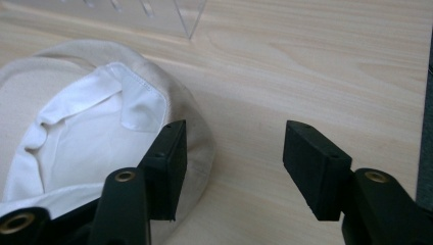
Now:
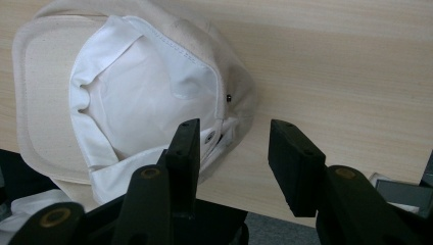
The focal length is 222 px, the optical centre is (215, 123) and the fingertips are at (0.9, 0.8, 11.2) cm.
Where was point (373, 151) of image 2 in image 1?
out of view
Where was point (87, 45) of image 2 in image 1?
[67, 89]
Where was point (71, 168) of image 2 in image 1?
out of view
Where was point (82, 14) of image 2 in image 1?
[73, 61]
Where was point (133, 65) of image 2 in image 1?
[104, 114]
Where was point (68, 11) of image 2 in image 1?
[63, 57]
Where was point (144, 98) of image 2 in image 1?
[103, 148]
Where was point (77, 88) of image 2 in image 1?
[37, 126]
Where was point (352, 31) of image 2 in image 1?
[313, 116]
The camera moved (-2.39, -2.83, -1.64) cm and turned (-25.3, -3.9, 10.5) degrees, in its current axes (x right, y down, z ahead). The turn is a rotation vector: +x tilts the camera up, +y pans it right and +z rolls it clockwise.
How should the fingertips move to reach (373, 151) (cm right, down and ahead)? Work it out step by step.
In image 1: out of view, so can't triangulate
Estimated depth ≈ 20.1 cm
Right of the camera = (x − centre x) × depth / focal length = (373 − 215) × 20.1 / 222 = 14.3 cm
Down from the camera = (y − centre y) × depth / focal length = (151 − 123) × 20.1 / 222 = 2.5 cm
Offset = (right, down, depth) − fingertips = (14.3, 2.5, 20.1) − (0.9, 0.8, 11.2) = (13.4, 1.7, 8.9) cm
Between the fingers? no
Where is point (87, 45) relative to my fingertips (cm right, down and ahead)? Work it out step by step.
In image 1: (67, 89)
Lens distortion: small
Without the rotation = (67, 89) rotated by (25.3, 3.9, -10.5) degrees = (54, 11)
Shift in y = 11 − 45 = -34 px
Pixels from centre = 11 − 123 = -112 px
Depth = (focal length × move down − pixels from centre × move ahead) / shift = (222 × (-2.83) − (-112) × (-1.64)) / (-34) = (-628.26 − 183.68) / (-34) = -811.94 / (-34) = 23.9 cm
Right of the camera = (x − centre x) × depth / focal length = (87 − 215) × 23.9 / 222 = -13.8 cm
Down from the camera = (y − centre y) × depth / focal length = (45 − 123) × 23.9 / 222 = -8.4 cm
Offset = (right, down, depth) − fingertips = (-13.8, -8.4, 23.9) − (0.9, 0.8, 11.2) = (-14.7, -9.2, 12.7) cm
Between the fingers? no
